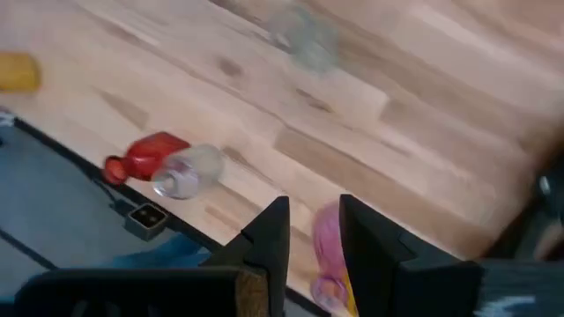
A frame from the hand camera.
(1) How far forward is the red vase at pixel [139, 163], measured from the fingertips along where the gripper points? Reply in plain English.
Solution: Projected onto the approach axis, the distance from the fingertips to the red vase at pixel [139, 163] comes to 235 mm.
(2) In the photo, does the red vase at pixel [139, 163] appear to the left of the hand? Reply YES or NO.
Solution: YES
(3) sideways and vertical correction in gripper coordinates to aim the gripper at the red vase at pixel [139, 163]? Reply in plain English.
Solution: Aligning the claw with the red vase at pixel [139, 163] in the tool frame takes 196 mm to the left and 74 mm down.
